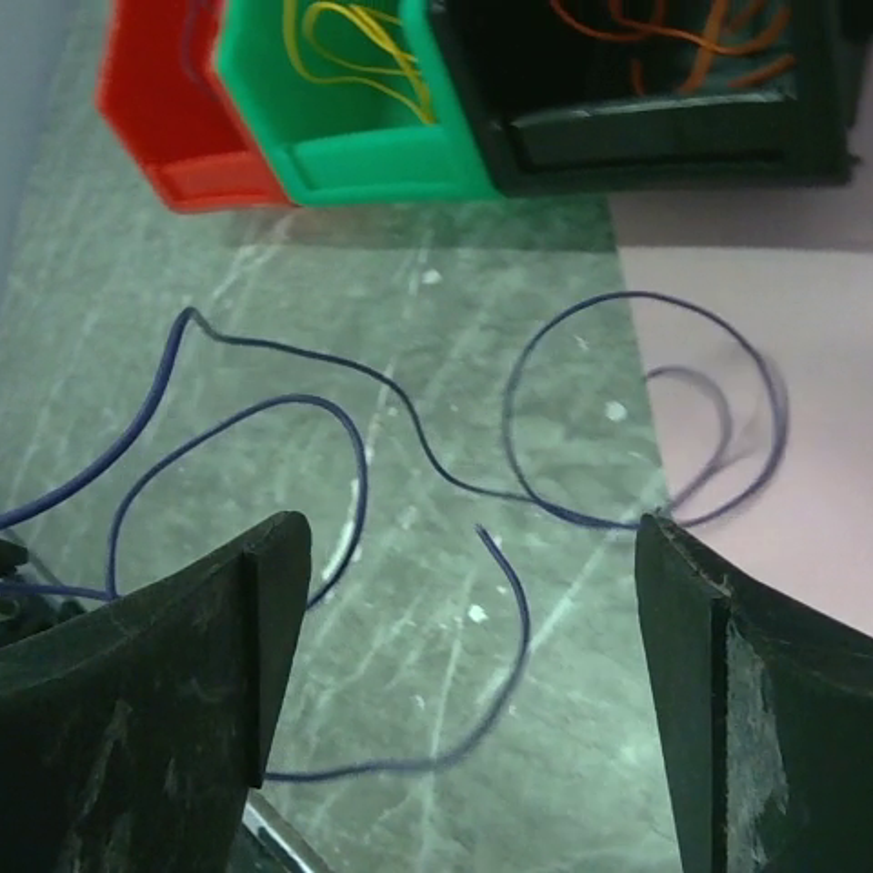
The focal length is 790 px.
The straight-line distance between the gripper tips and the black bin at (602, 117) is 0.15 metres.
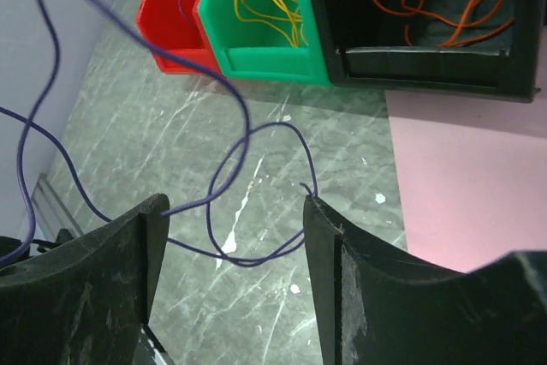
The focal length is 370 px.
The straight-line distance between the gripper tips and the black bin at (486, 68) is 0.15 metres.
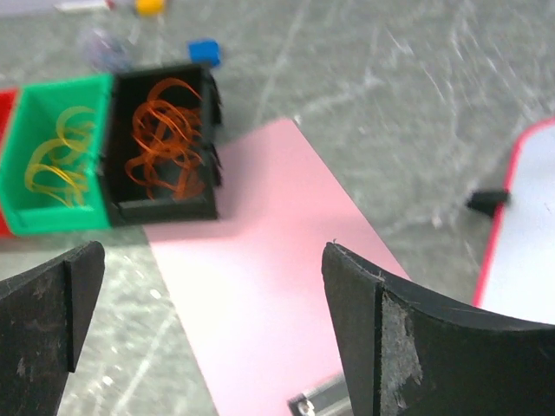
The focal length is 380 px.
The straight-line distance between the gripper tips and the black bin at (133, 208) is 0.27 metres.
